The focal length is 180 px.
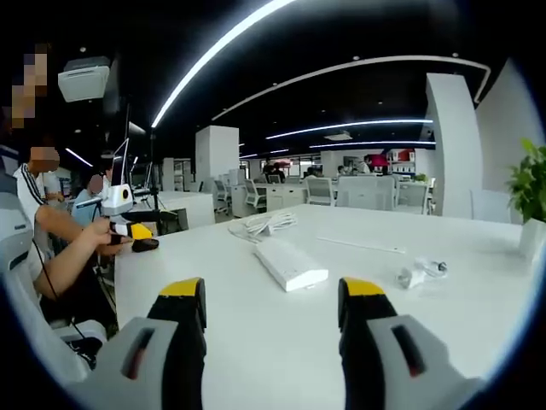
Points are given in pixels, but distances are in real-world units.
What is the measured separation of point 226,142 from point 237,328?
5115 mm

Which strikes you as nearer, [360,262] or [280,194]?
[360,262]

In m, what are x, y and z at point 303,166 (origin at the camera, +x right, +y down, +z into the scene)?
(0.835, -1.003, 4.764)

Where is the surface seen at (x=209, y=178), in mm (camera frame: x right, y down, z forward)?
(-1665, -688, 4543)

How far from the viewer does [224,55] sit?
1909 millimetres

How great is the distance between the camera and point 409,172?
154.76 inches

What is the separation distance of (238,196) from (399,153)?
15.039 ft

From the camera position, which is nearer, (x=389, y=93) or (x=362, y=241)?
(x=362, y=241)

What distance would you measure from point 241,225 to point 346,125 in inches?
182.82

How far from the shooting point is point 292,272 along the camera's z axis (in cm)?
32.2

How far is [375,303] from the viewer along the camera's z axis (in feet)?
0.233

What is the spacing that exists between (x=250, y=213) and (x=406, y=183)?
305.5 centimetres

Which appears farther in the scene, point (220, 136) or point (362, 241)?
point (220, 136)

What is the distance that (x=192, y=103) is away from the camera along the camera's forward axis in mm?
3363

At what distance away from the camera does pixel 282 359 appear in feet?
0.503

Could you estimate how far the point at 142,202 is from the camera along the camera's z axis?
5.527ft

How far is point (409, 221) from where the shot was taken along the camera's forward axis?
681 mm
